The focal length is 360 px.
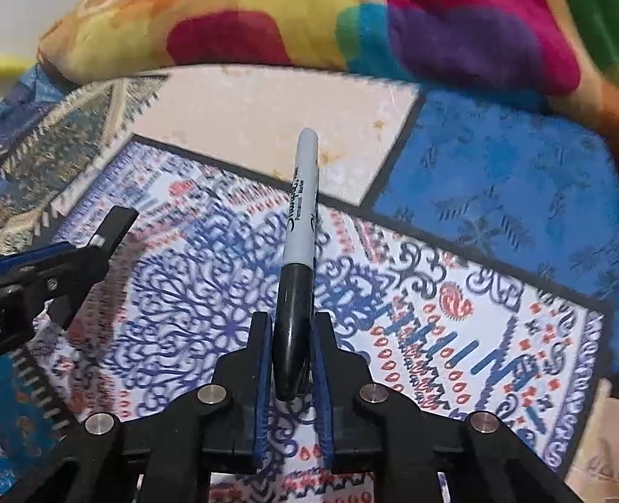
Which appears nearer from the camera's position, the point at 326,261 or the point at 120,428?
the point at 120,428

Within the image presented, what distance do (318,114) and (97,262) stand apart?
157 millimetres

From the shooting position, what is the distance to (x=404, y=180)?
18.1cm

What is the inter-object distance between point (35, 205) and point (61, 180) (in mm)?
34

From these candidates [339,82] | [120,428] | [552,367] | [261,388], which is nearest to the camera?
[120,428]

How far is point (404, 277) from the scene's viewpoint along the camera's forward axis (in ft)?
0.511

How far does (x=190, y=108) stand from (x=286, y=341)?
8.29 inches

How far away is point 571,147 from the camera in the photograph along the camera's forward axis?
0.171m

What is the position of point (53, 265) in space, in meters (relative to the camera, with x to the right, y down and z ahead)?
(-0.111, 0.007, 0.128)

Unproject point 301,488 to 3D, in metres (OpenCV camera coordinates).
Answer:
(-0.001, 0.093, 0.120)

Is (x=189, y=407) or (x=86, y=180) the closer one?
(x=189, y=407)

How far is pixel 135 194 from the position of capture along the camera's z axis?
0.713 ft

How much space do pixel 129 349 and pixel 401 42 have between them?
11.15 inches

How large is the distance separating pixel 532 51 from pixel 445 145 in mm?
117

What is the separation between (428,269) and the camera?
15.5 centimetres

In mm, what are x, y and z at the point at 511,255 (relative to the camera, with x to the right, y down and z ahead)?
(95, 3, 149)

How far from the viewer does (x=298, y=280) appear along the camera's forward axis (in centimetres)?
13.3

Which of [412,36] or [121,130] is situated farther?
[121,130]

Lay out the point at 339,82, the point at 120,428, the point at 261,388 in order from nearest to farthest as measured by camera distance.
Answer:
the point at 120,428 < the point at 261,388 < the point at 339,82

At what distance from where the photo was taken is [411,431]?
67 millimetres

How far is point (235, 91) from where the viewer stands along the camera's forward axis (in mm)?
250

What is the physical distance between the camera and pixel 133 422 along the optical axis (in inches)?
2.75

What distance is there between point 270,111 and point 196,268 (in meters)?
0.118
